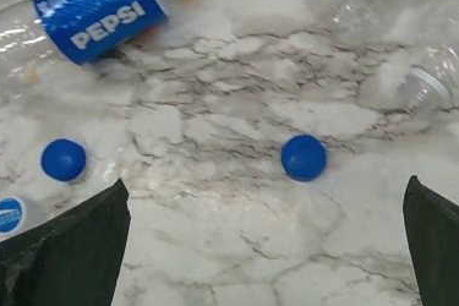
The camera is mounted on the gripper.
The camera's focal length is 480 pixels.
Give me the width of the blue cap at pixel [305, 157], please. 3.1 centimeters
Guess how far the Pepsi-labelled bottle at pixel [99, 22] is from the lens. 33.4 centimeters
